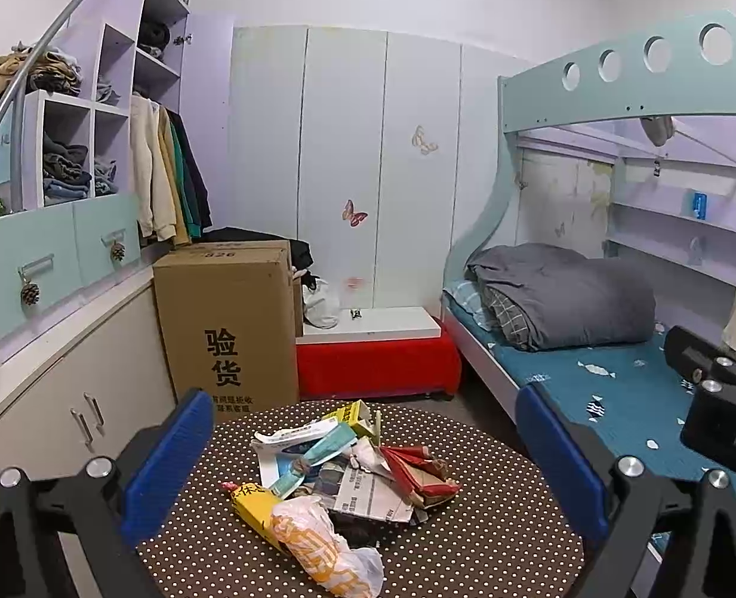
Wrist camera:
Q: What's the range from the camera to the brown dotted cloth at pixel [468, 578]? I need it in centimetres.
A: The depth is 29.8 centimetres.
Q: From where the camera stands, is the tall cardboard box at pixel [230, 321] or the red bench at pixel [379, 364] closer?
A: The tall cardboard box is closer.
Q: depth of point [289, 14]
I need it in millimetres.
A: I'd say 1404 millimetres.
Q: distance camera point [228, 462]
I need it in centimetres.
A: 46.0 centimetres.
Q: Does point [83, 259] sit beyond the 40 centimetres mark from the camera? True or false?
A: true
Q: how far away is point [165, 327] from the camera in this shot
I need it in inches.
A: Approximately 43.3 inches.
